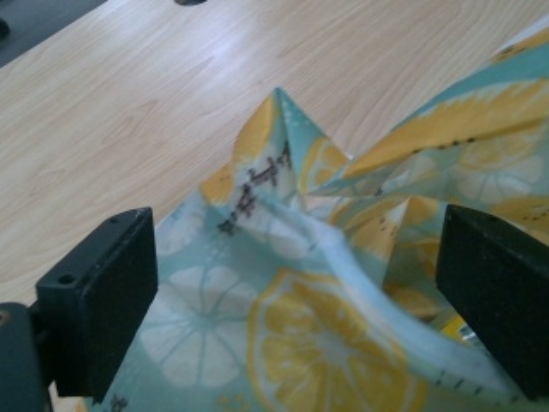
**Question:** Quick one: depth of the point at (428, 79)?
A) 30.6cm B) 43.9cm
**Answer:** A

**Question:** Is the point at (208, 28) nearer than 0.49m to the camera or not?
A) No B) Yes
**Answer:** B

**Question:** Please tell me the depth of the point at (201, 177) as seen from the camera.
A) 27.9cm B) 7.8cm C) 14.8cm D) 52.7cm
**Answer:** A

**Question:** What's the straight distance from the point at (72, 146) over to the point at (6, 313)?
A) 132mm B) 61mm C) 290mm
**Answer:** C

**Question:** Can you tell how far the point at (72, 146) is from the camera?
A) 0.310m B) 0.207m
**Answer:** A

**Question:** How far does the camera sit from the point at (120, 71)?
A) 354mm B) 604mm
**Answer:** A

